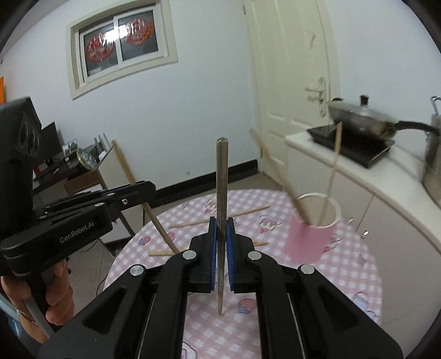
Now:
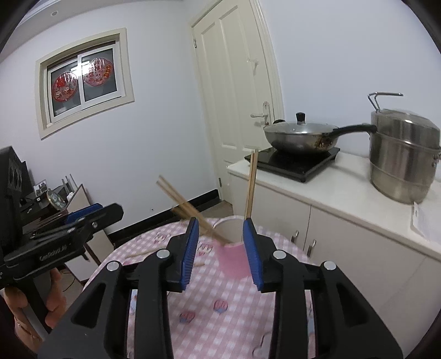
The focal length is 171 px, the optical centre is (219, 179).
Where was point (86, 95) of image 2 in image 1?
[124, 55]
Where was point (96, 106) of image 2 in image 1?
[134, 65]
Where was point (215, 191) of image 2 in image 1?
[255, 161]
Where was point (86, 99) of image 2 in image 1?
[124, 59]
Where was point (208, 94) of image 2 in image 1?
[257, 61]
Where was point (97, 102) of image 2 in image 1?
[136, 61]
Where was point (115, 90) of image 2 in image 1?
[156, 50]
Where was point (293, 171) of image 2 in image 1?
[358, 153]
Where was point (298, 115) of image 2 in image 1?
[361, 97]
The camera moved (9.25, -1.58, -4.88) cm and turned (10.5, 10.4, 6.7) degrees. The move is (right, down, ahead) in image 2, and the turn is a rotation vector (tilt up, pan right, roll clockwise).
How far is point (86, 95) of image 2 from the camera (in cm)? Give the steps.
In image 1: (124, 55)
Lens distortion: too large to triangulate
Estimated depth ≈ 110.4 cm
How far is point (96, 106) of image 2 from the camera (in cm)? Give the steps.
In image 1: (134, 65)
Lens distortion: too large to triangulate
Estimated depth ≈ 113.9 cm
